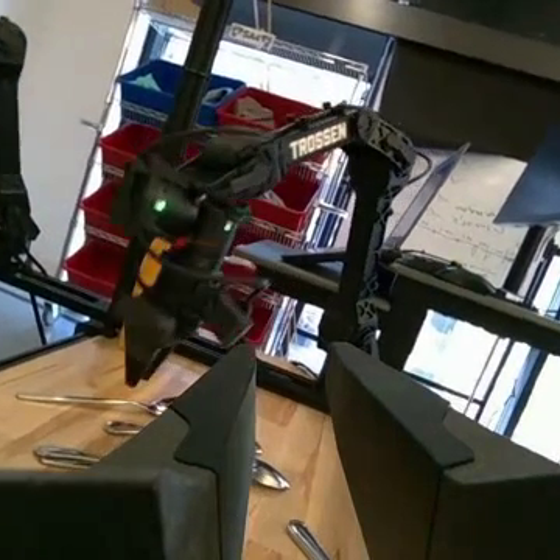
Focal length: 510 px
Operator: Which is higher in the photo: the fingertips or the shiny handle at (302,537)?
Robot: the fingertips
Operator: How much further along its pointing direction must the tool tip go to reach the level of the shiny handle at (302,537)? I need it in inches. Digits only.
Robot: 9.3
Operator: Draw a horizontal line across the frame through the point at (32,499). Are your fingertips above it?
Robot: yes
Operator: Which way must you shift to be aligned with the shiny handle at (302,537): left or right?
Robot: right
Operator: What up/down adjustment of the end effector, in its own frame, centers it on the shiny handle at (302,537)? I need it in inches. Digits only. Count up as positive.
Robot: -12.0
